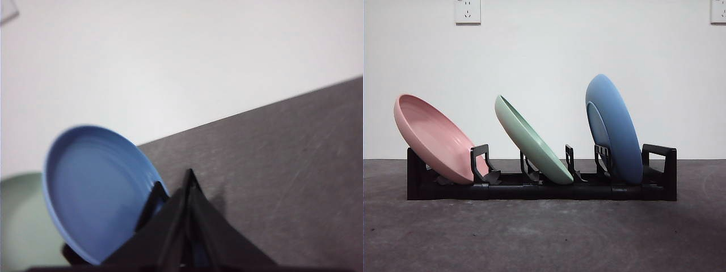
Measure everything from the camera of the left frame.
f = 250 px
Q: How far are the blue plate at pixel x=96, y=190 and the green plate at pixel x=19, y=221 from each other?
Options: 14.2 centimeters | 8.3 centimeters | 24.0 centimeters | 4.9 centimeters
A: 14.2 centimeters
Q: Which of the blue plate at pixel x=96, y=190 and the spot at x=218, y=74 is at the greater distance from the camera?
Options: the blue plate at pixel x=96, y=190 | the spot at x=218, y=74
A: the spot at x=218, y=74
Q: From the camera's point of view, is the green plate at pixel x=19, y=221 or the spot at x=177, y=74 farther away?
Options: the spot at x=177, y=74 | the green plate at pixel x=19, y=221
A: the spot at x=177, y=74
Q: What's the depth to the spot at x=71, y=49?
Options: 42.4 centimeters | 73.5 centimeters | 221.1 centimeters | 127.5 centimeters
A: 73.5 centimeters
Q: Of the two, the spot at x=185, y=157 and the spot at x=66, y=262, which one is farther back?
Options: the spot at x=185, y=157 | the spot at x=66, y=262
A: the spot at x=185, y=157
